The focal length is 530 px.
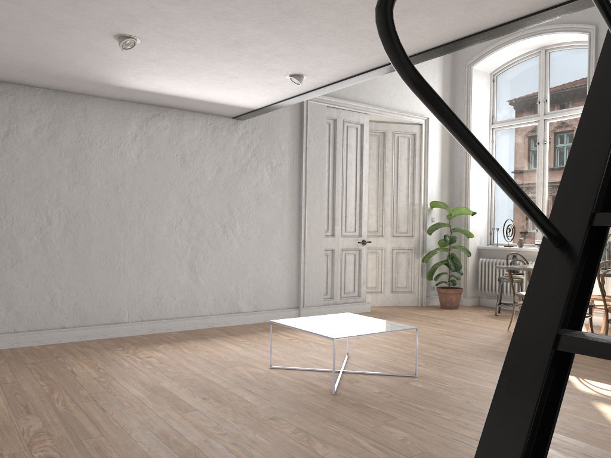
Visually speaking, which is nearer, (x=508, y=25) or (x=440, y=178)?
(x=508, y=25)

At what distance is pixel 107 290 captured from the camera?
545cm

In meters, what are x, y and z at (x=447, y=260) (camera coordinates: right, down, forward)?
(2.17, 0.41, 8.06)

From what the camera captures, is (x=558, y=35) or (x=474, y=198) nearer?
(x=558, y=35)

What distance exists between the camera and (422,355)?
16.2ft

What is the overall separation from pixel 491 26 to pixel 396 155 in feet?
15.6

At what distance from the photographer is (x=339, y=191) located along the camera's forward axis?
725 cm

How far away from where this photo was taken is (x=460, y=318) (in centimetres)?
711

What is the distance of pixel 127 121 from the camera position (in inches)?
218

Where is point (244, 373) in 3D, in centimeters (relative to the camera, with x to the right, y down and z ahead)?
(-48, 111, 419)

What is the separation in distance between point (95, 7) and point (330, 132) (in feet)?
14.1

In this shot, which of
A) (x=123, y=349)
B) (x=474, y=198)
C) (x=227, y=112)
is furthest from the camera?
(x=474, y=198)

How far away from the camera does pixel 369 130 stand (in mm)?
7552

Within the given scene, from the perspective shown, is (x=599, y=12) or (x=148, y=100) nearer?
(x=599, y=12)

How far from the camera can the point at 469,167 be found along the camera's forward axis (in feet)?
27.2

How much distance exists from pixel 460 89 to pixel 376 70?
4.70m

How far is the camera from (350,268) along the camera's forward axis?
7414 mm

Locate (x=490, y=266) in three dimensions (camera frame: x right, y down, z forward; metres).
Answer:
(2.83, 0.50, 8.07)

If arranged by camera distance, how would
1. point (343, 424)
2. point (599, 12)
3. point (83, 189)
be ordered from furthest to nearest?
point (83, 189)
point (343, 424)
point (599, 12)

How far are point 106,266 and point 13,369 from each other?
1.47 meters

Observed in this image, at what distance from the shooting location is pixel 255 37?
362cm

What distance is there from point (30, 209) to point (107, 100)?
1.33 m

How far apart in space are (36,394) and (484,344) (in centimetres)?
409
